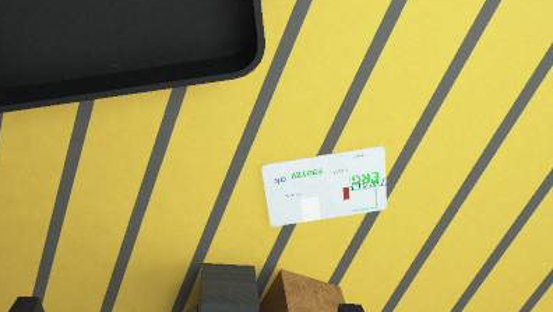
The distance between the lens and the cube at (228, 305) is 14.8 inches.
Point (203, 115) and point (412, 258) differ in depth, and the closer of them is point (203, 115).
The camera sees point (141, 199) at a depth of 14.6 inches.
